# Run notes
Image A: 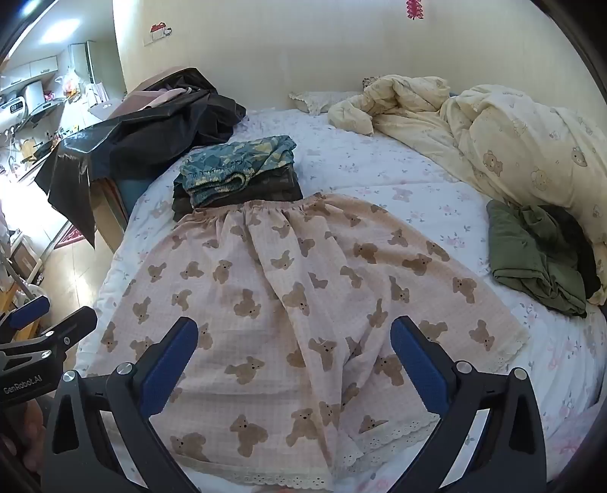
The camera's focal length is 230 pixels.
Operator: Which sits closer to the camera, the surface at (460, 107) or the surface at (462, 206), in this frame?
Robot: surface at (462, 206)
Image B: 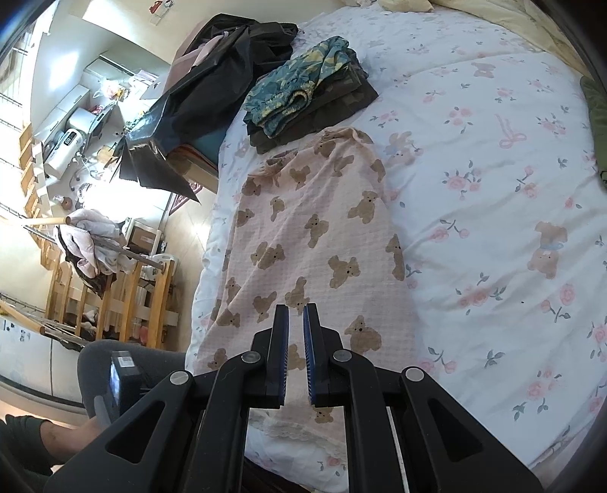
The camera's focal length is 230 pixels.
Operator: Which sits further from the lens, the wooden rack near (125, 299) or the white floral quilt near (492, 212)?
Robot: wooden rack
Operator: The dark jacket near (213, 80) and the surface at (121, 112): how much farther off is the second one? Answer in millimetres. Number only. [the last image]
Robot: 1325
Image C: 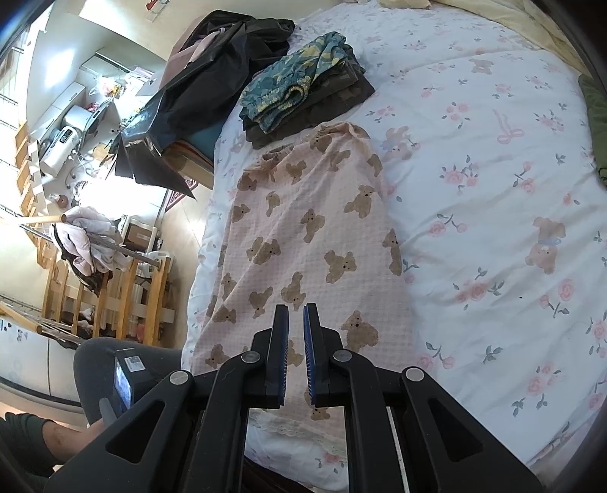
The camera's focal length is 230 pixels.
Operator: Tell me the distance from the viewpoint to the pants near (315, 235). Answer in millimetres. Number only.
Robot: 288
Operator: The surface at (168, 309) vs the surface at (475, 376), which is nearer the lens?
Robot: surface at (475, 376)
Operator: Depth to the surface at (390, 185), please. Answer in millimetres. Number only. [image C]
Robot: 276
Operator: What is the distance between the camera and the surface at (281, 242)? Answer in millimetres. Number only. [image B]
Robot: 321
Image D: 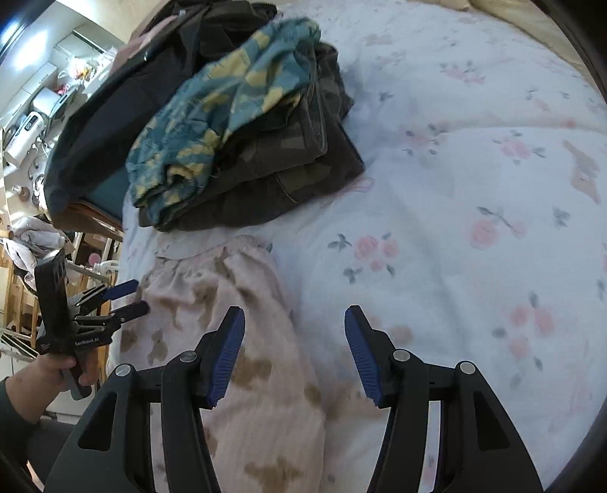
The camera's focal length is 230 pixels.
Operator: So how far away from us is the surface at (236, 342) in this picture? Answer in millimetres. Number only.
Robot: 103
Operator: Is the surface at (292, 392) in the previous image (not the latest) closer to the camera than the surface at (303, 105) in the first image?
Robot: Yep
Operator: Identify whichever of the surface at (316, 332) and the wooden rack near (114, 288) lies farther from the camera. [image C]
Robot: wooden rack near (114, 288)
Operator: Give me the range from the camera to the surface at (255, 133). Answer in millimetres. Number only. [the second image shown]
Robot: 457
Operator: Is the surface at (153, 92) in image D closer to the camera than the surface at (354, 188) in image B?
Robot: Nope
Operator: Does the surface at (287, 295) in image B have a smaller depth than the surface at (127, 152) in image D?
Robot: Yep
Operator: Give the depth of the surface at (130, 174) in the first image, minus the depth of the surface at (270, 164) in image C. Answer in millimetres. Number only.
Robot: 100
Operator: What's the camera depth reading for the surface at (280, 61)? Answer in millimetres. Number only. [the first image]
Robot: 1113
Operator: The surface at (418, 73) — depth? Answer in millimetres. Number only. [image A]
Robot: 1124
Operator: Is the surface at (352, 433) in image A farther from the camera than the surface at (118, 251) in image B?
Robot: Nope
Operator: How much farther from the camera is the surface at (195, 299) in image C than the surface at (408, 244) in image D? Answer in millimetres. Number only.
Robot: 266
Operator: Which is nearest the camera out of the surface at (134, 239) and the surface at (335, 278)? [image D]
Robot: surface at (335, 278)
